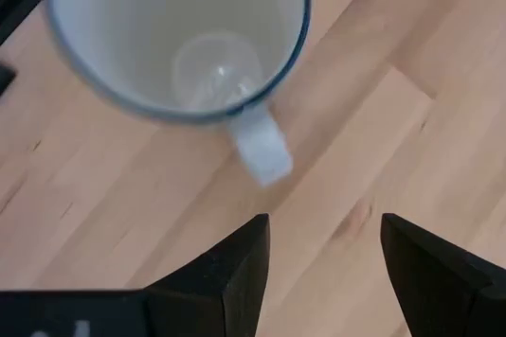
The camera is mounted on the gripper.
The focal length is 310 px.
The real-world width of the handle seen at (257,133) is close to 2 centimeters.
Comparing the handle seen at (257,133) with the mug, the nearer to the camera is the handle.
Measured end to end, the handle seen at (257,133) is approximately 3 centimeters.
